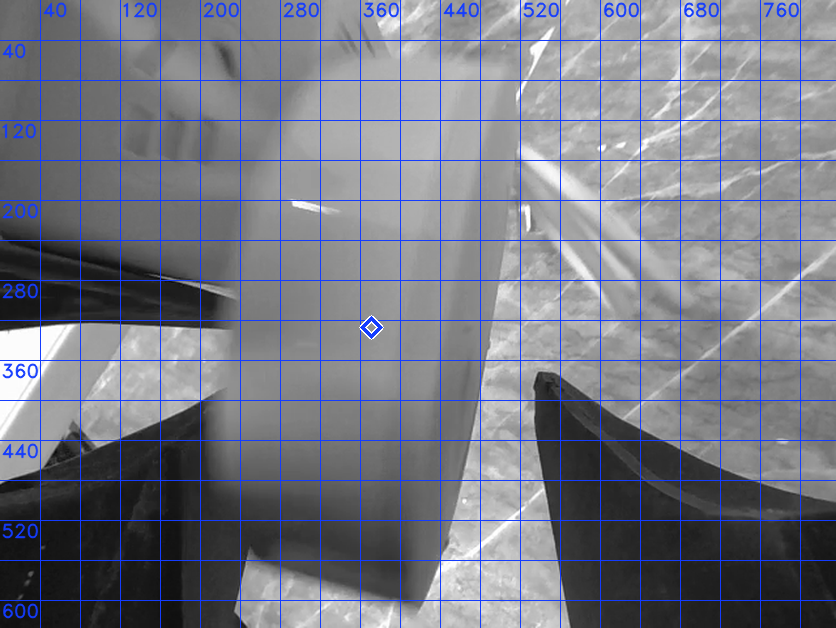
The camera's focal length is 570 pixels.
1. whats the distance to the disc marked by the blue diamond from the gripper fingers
8.4 cm
